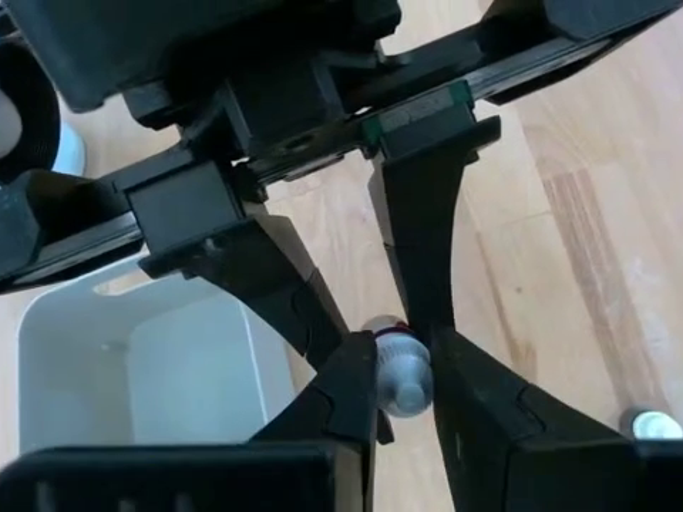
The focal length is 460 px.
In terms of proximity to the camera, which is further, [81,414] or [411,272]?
[81,414]

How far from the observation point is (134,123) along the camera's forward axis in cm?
41.0

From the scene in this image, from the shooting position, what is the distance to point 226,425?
302mm

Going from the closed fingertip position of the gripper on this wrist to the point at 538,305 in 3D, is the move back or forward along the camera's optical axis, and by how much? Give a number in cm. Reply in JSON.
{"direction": "forward", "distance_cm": 15.6}

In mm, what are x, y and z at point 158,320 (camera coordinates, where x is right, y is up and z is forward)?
(-133, -47, 338)

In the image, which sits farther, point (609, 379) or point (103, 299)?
point (103, 299)

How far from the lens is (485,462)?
68mm

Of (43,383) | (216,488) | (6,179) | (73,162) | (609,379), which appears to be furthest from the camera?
(73,162)

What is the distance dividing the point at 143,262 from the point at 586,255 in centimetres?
24.6

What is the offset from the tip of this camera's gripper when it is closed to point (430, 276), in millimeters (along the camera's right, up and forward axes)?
(9, 15, 7)

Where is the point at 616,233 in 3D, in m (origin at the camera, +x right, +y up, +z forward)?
(0.160, 0.013, 0.262)

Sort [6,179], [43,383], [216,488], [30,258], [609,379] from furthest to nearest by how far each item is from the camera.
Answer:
[6,179]
[43,383]
[609,379]
[30,258]
[216,488]

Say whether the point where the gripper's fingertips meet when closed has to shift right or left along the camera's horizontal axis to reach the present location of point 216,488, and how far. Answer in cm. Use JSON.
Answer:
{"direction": "left", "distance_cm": 2.3}

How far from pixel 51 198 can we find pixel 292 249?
0.055 m

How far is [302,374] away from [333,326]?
19.0 cm

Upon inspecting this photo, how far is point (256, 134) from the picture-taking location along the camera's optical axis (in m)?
0.089

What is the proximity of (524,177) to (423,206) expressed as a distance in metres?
0.209

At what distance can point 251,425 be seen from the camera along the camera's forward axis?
0.973 feet

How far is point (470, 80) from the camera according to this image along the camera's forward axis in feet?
0.349

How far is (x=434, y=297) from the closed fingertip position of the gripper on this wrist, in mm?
16

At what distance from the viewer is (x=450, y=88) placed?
0.103 m

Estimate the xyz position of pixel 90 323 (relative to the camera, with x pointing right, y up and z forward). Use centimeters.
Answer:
(-16.3, -4.4, 30.1)

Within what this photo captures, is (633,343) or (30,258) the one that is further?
(633,343)

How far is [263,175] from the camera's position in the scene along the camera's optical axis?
0.391 feet

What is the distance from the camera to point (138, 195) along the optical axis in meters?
0.104

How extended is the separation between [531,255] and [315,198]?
0.496 feet
